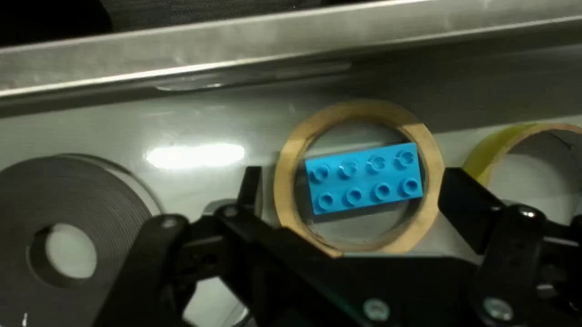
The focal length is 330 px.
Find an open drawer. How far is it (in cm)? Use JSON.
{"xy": [273, 46], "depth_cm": 16.2}
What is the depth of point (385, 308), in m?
0.068
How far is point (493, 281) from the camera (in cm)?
7.5
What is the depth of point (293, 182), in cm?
23.8
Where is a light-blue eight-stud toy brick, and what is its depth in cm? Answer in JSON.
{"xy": [365, 177], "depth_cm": 22.6}
